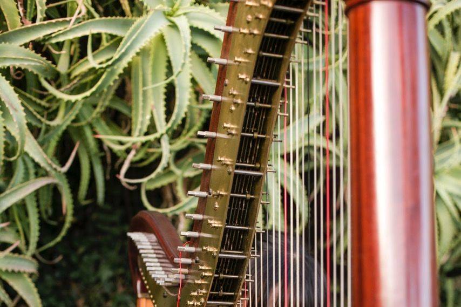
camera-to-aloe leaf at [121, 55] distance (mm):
1765
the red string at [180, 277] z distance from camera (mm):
1315
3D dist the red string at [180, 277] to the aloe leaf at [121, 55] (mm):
573
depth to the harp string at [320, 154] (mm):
1061
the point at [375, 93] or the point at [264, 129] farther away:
point at [264, 129]
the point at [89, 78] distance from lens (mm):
1877
